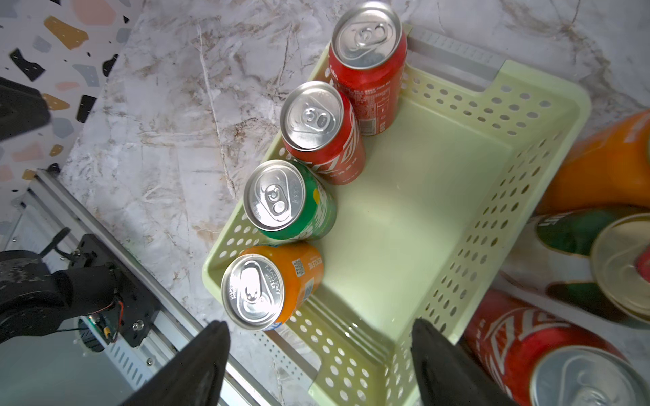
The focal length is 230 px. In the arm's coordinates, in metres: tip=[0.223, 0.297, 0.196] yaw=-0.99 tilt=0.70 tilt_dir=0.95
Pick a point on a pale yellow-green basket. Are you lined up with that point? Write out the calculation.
Pale yellow-green basket: at (405, 210)
Spot straight below the gripper: (367, 277)
Gap right in the picture ≈ 0.045 m
Gap up in the picture ≈ 0.070 m
Picture right, in the arm's axes = (cos(yaw), sin(yaw)) = (cos(-0.99), sin(-0.99)) = (0.549, -0.836)
Picture up, in the arm's axes = (-sin(yaw), cos(yaw)) = (0.836, 0.549)
Move = gap right × picture right + gap up × picture up = 0.045 × (0.549, -0.836) + 0.070 × (0.836, 0.549) = (0.083, 0.001) m
New position = tip + move = (0.223, 0.297) + (0.083, 0.001) = (0.306, 0.298) m
Length of the move = √(0.083² + 0.001²) = 0.083 m
Lined up (within 0.02 m)? 0.083 ≥ 0.02, so no
